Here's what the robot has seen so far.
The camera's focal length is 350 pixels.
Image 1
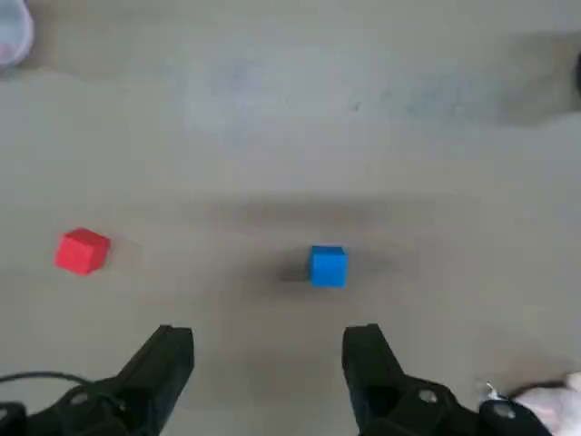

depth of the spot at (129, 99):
363 millimeters
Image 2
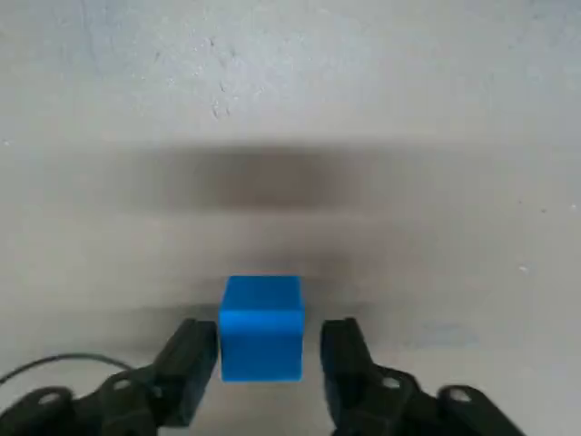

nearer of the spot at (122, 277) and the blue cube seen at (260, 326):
the blue cube seen at (260, 326)
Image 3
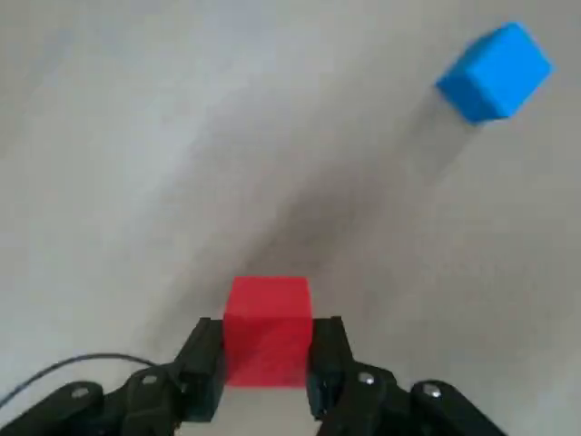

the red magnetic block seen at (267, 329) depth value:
121 millimeters
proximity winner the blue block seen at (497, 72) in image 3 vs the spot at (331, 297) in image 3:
the blue block seen at (497, 72) in image 3
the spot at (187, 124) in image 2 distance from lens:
151 millimeters
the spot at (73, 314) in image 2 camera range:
173 millimeters
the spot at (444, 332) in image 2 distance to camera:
187 millimeters
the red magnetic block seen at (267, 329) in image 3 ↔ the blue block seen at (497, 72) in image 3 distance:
172 millimeters
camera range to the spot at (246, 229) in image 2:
165 millimeters
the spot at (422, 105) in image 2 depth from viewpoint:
154 millimeters
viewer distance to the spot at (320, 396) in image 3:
108 millimeters
